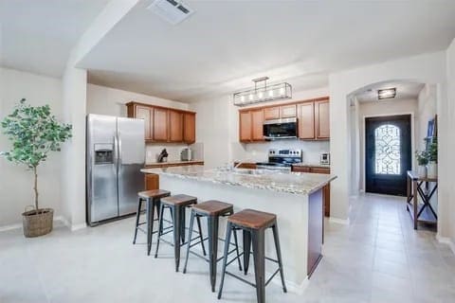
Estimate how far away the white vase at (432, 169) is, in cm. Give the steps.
Edges: (432, 161), (431, 178)
Real size: about 24.7 cm
Size in the image = sqrt((432 - 431)^2 + (178 - 161)^2) = 17 px
Focal length: about 220 px
Depth = focal length * real size / size in the image = 220 * 24.7 / 17 = 319.6 cm
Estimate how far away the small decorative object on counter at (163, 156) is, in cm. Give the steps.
Edges: (165, 148), (161, 162)
Real size: about 35.2 cm
Size in the image = sqrt((165 - 161)^2 + (162 - 148)^2) = 15 px
Depth = focal length * real size / size in the image = 220 * 35.2 / 15 = 516.3 cm
